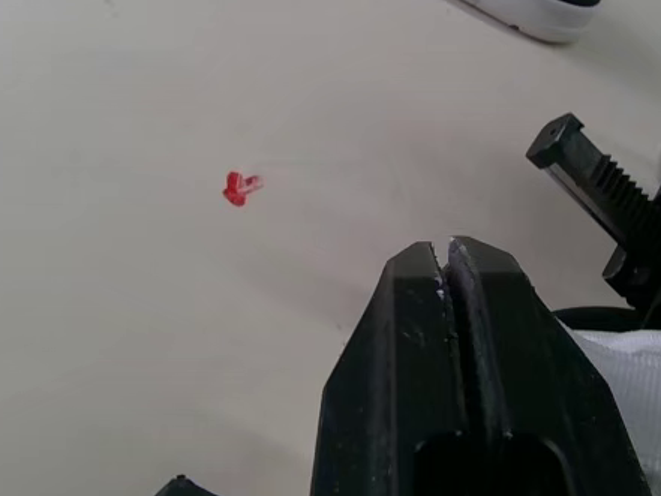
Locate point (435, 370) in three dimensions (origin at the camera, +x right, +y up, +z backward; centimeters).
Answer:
(1.2, -1.3, -6.4)

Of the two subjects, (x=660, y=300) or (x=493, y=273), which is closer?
(x=493, y=273)

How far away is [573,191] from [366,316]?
0.091 meters

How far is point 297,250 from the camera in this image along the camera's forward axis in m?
0.177

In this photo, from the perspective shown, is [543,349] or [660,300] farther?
[660,300]

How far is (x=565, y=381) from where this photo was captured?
63mm

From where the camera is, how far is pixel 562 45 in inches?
12.13

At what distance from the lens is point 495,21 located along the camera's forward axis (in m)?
0.300

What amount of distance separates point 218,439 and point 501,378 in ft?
0.307

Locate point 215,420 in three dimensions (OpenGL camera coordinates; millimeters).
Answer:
(-26, -40, -142)

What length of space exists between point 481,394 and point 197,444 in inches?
3.60

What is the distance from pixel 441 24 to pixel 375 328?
0.246 metres

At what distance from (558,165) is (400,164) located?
3.10 inches

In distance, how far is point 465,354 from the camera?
0.230 feet

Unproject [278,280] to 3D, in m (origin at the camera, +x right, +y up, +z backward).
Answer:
(-0.014, -0.009, -0.169)

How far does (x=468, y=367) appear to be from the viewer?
68mm

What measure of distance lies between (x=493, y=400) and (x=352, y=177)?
0.146m

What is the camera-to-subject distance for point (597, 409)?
62mm

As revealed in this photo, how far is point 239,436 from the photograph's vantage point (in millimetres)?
141

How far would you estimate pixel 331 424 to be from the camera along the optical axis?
2.52 inches
